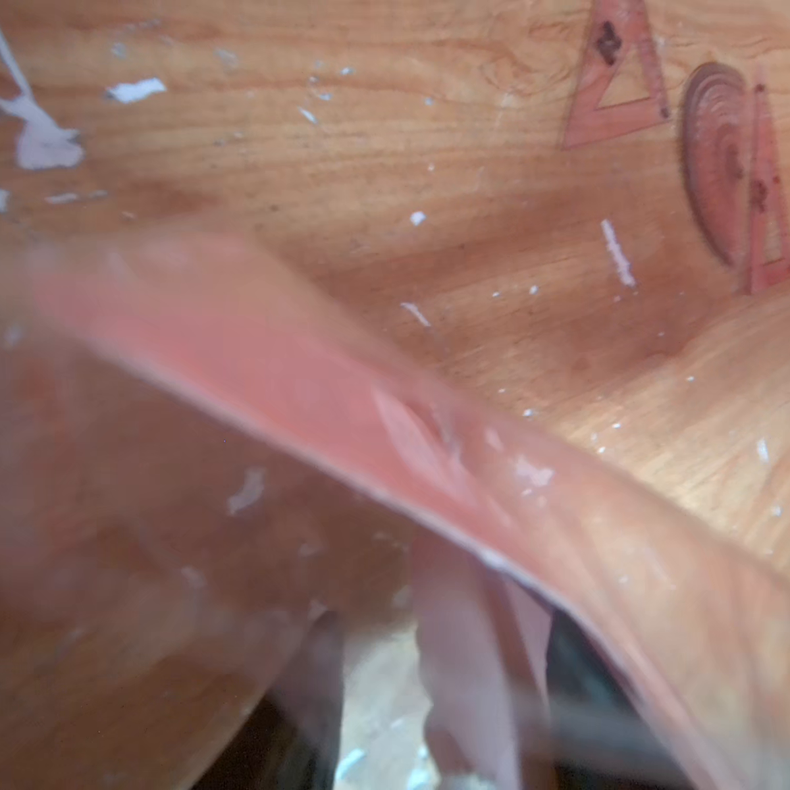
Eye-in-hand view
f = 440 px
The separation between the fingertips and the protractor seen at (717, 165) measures 0.245m.
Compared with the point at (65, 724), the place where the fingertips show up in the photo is higher.
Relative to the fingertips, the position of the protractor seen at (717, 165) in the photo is higher.
